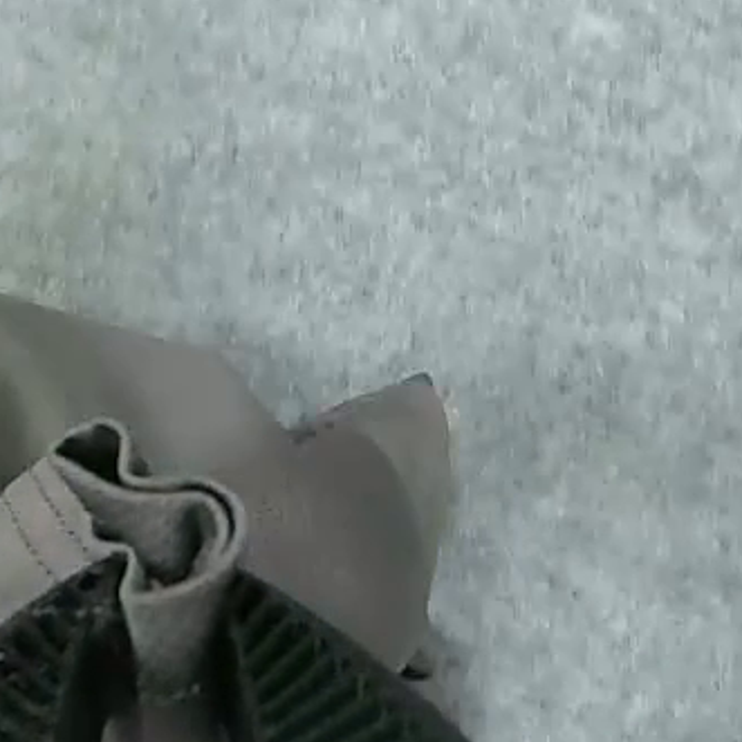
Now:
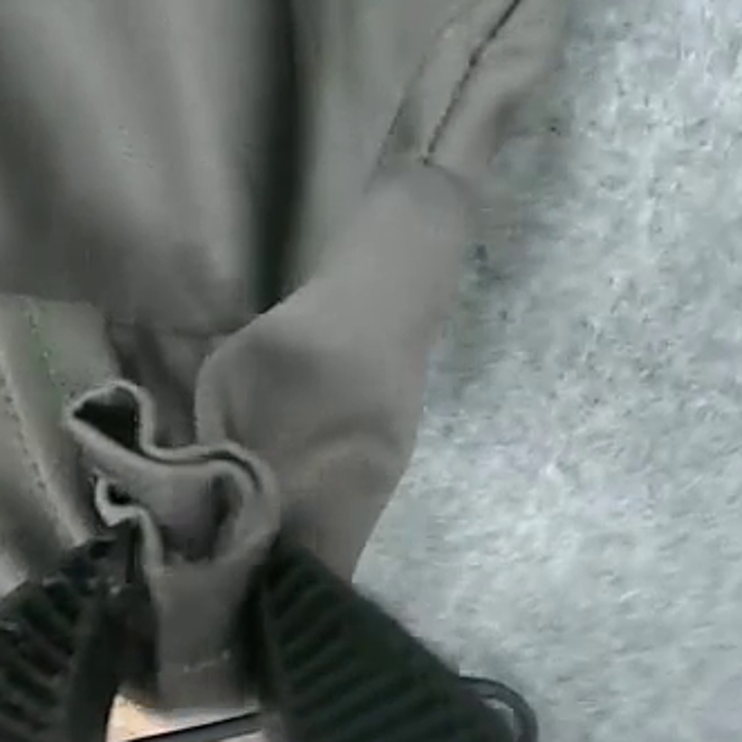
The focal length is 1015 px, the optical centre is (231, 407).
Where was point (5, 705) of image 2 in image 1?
on the gripper
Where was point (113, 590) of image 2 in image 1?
on the gripper
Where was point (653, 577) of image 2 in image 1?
out of view
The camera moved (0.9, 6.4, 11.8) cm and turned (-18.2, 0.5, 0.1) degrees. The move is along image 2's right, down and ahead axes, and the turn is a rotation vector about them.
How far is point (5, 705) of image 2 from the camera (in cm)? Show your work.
In image 1: it moves with the camera, so can't triangulate
Depth by eye ≈ 9.8 cm
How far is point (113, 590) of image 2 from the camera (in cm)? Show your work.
In image 1: it moves with the camera, so can't triangulate
Depth by eye ≈ 11.9 cm
